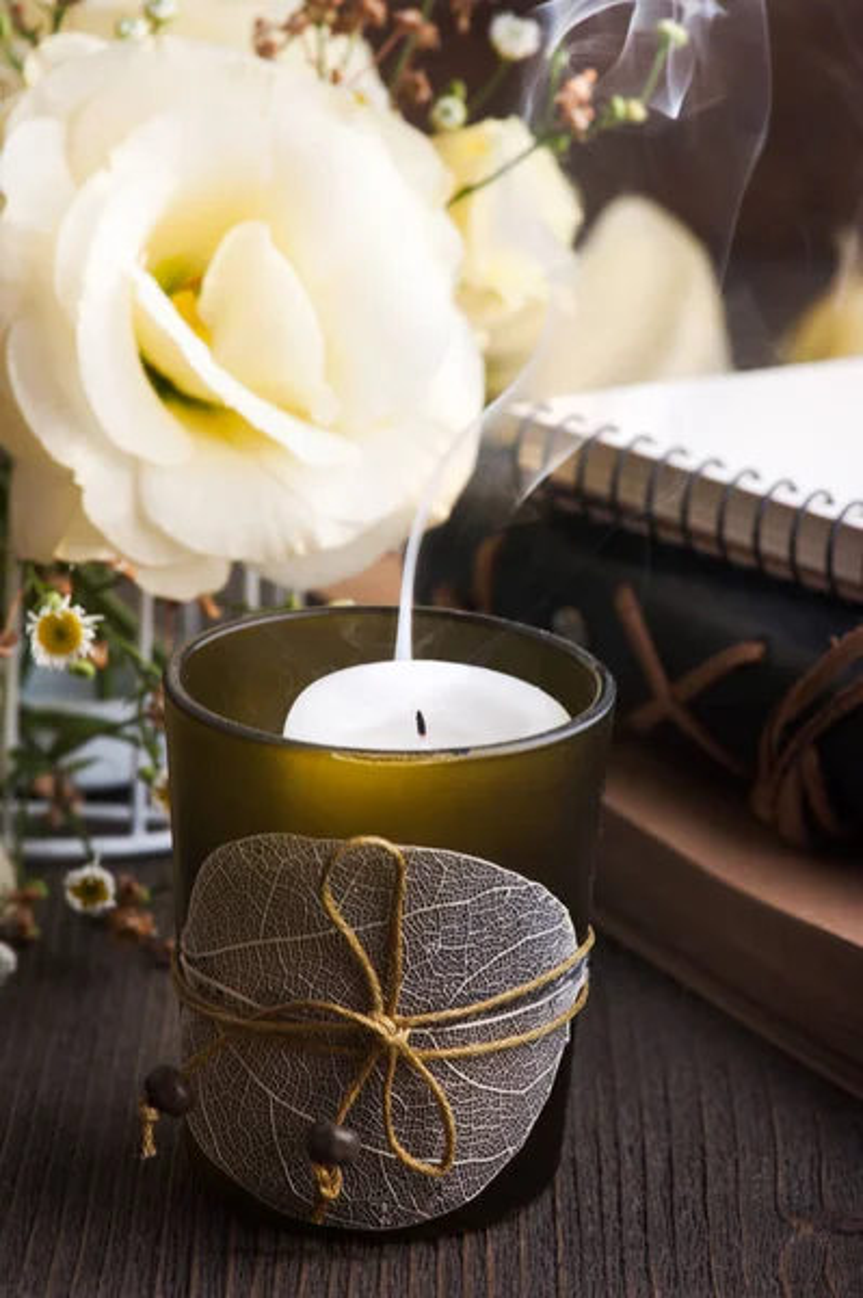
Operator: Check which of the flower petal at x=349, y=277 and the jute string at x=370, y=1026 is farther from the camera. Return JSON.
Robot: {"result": "flower petal"}
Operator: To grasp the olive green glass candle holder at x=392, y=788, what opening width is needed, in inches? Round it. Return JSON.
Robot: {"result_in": 3}
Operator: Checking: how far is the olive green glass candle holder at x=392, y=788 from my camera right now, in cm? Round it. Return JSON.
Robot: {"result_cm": 36}
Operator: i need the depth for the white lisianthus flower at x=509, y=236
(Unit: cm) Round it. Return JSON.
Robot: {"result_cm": 45}
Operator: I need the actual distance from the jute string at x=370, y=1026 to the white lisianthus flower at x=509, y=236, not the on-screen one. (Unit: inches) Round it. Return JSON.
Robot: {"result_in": 6}
